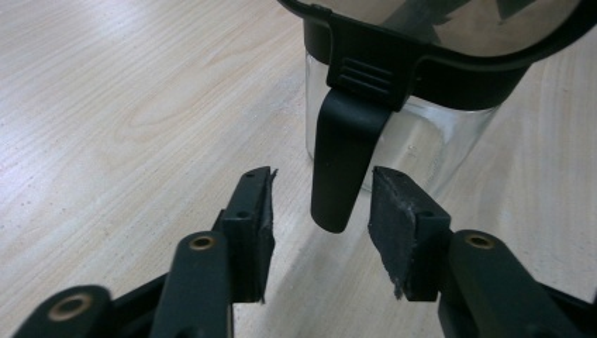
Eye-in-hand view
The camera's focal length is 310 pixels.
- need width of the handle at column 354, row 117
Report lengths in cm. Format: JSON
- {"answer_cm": 1.7}
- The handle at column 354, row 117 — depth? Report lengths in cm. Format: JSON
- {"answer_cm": 8.8}
